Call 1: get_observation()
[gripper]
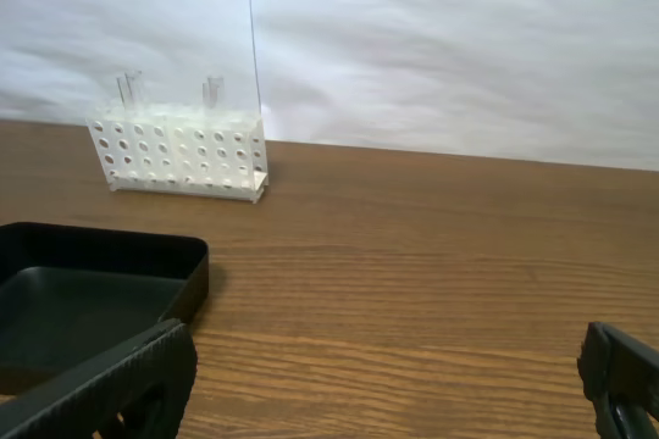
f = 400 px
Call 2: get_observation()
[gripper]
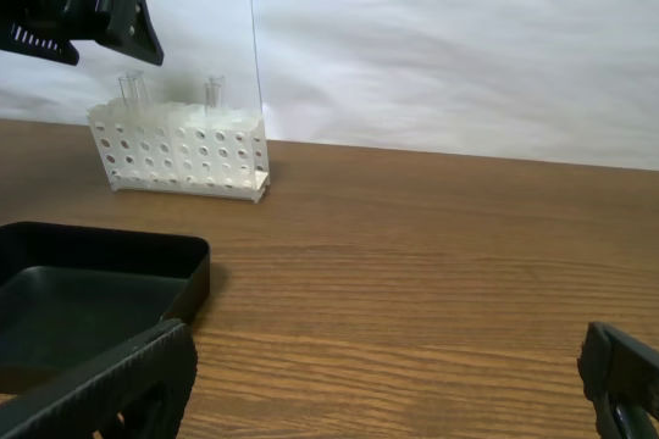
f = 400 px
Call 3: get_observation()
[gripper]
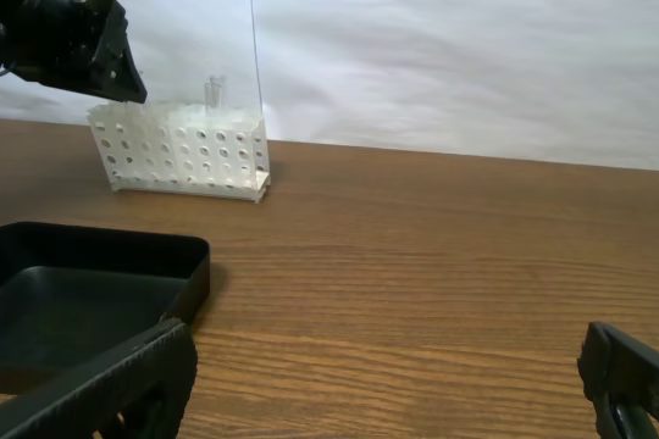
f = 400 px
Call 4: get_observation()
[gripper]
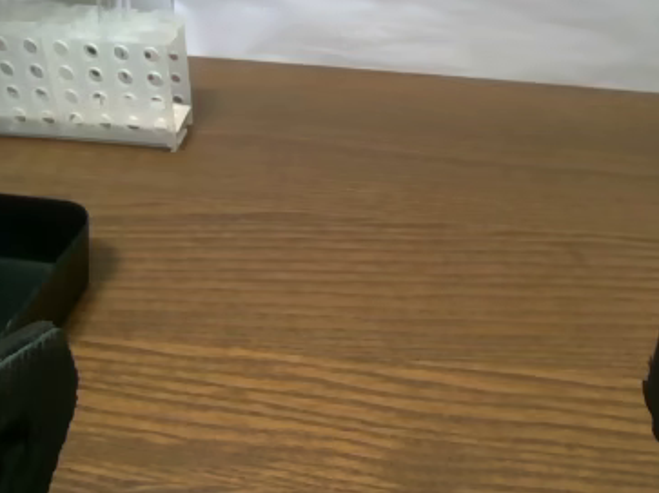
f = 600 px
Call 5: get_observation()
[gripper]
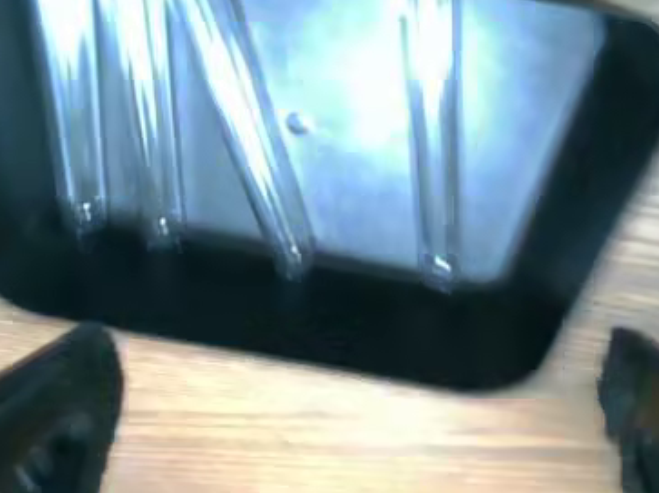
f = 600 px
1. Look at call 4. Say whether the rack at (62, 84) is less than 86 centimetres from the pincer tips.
Yes.
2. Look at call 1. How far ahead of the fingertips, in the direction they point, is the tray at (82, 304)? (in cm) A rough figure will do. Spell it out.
Seventeen centimetres.
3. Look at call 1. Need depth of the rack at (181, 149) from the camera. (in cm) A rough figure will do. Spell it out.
Forty-four centimetres.
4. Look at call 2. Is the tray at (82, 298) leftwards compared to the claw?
Yes.
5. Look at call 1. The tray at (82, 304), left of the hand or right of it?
Left.
